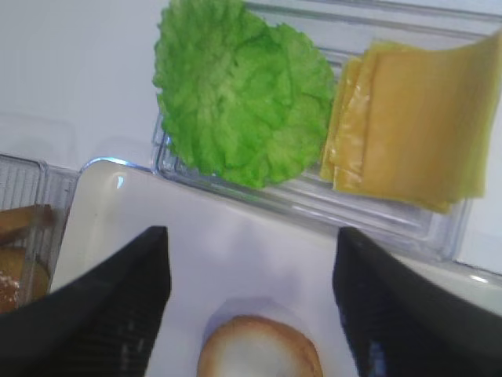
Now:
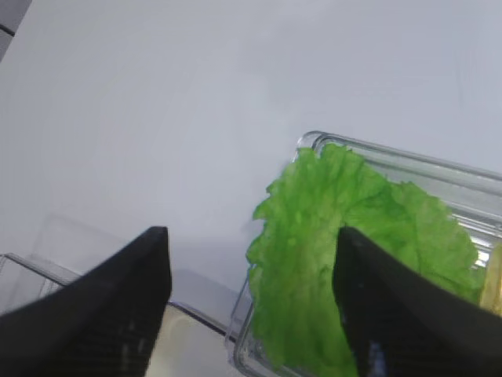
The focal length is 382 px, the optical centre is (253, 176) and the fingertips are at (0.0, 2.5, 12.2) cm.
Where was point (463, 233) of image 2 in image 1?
[323, 59]
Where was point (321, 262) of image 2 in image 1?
[219, 93]
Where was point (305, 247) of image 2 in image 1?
[202, 76]
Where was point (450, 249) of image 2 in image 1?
[313, 72]
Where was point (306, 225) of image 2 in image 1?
[199, 57]
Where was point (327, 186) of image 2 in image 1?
[215, 26]
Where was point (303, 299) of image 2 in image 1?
[205, 119]
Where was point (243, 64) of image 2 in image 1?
out of view
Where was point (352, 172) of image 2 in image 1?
[236, 16]
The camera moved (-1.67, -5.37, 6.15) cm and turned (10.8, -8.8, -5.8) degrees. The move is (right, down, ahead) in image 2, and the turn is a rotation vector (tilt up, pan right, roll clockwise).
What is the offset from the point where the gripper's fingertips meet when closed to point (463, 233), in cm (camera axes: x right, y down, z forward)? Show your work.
In image 1: (323, 59)
Lens distortion: small
With the camera's turn undone = (323, 59) rotated by (-10.8, 8.8, 5.8) degrees = (390, 142)
Shift in y = 142 - 233 = -91 px
Pixels from centre = 142 - 176 = -34 px
Depth = (focal length · move down - pixels from centre · move ahead) / shift = (382 · (-5.37) - (-34) · 6.15) / (-91) = (-2051.34 - (-209.1)) / (-91) = -1842.24 / (-91) = 20.2 cm
Right of the camera = (x - centre x) · depth / focal length = (463 - 253) · 20.2 / 382 = 11.1 cm
Down from the camera = (y - centre y) · depth / focal length = (233 - 176) · 20.2 / 382 = 3.0 cm
From the fingertips = (right, down, depth) - fingertips = (11.1, 3.0, 20.2) - (0.0, 2.5, 12.2) = (11.1, 0.5, 8.0) cm
Between the fingers? no
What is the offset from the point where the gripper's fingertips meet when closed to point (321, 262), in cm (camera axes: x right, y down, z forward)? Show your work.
In image 1: (219, 93)
Lens distortion: small
With the camera's turn undone = (219, 93) rotated by (-10.8, 8.8, 5.8) degrees = (283, 166)
Shift in y = 166 - 262 = -96 px
Pixels from centre = 166 - 176 = -10 px
Depth = (focal length · move down - pixels from centre · move ahead) / shift = (382 · (-5.37) - (-10) · 6.15) / (-96) = (-2051.34 - (-61.5)) / (-96) = -1989.84 / (-96) = 20.7 cm
Right of the camera = (x - centre x) · depth / focal length = (321 - 253) · 20.7 / 382 = 3.7 cm
Down from the camera = (y - centre y) · depth / focal length = (262 - 176) · 20.7 / 382 = 4.7 cm
From the fingertips = (right, down, depth) - fingertips = (3.7, 4.7, 20.7) - (0.0, 2.5, 12.2) = (3.7, 2.2, 8.5) cm
Between the fingers? no
